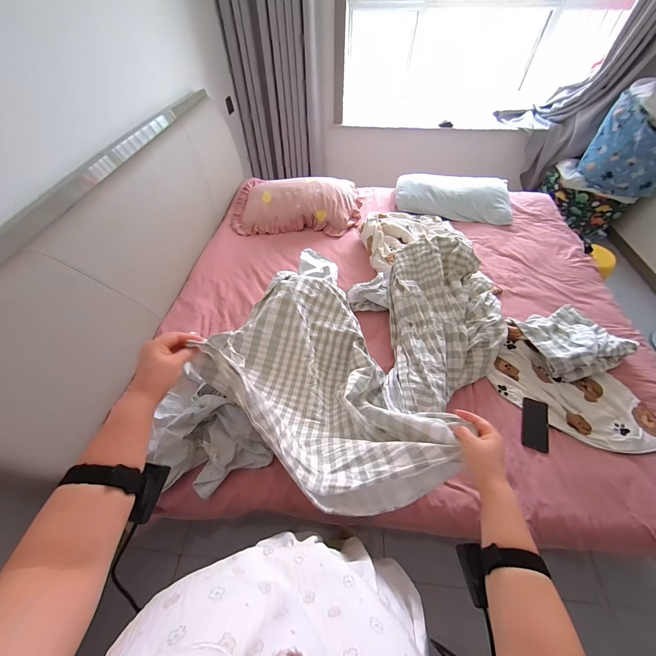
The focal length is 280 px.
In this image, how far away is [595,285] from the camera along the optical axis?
4.353 feet

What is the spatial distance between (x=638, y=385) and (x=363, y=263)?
116.3cm

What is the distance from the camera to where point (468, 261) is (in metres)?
1.144

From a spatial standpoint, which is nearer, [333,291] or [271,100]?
[333,291]

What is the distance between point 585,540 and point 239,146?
117.73 inches

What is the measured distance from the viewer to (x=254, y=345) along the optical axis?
929mm

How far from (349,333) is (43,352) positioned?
2.989ft

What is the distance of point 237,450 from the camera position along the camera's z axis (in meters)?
0.823

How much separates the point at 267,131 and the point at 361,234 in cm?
155.4

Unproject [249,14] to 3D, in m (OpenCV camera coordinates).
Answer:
(-0.504, -2.006, 1.791)

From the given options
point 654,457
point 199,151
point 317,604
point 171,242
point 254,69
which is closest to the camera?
point 317,604

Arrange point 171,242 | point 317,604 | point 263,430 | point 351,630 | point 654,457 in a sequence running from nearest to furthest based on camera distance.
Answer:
1. point 351,630
2. point 317,604
3. point 263,430
4. point 654,457
5. point 171,242

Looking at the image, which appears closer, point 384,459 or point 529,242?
point 384,459

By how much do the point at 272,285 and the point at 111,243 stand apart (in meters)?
0.567

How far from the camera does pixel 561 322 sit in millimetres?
1185

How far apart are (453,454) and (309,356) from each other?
1.653 feet

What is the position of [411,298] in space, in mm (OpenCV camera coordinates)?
(312, -109, 1048)

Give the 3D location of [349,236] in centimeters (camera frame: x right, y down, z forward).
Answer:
(11.8, -51.1, 155.9)

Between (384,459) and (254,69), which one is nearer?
(384,459)

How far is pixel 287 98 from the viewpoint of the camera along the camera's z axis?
211.5cm

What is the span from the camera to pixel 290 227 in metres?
1.544

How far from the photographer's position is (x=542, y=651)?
0.286m

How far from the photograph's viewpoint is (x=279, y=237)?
60.20 inches
